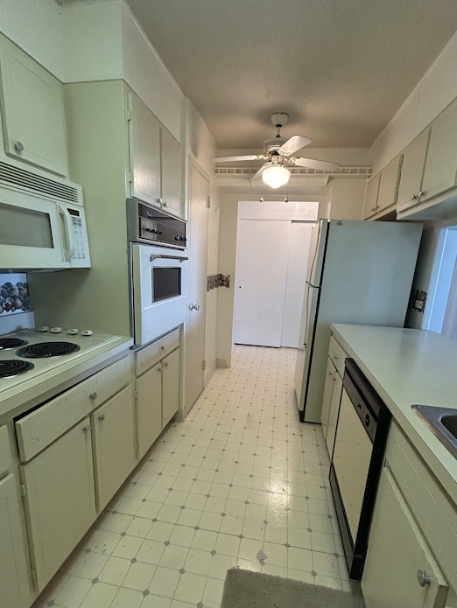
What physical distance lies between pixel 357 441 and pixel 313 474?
2.79ft

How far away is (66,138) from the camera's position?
167 centimetres

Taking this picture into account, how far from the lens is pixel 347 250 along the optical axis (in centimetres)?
246

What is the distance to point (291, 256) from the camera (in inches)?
189

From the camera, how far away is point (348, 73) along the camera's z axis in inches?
80.2

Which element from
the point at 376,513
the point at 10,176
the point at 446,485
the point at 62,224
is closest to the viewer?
the point at 446,485

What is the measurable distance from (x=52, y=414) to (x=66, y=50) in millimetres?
1736

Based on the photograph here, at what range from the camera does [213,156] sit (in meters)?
3.27

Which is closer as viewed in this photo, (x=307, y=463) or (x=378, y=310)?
(x=307, y=463)

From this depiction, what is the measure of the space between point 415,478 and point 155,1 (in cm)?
225

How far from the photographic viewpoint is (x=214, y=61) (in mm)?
1998

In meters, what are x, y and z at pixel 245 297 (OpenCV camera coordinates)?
(0.28, -0.07, 5.06)

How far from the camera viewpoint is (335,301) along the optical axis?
2.53 m

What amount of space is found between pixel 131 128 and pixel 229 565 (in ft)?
7.19

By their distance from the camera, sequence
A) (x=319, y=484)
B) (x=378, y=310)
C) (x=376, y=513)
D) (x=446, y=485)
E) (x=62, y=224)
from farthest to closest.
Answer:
(x=378, y=310)
(x=319, y=484)
(x=62, y=224)
(x=376, y=513)
(x=446, y=485)

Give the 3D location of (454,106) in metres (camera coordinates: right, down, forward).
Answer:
(1.11, -0.96, 1.58)

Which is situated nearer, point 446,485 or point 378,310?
point 446,485

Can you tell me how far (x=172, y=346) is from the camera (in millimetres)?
2299

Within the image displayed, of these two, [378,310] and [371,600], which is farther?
[378,310]

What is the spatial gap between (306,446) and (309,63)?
8.50 feet

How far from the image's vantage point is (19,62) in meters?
1.39

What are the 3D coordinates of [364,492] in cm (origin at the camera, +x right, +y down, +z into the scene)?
(55, 76, 116)

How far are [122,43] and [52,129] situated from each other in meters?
0.53
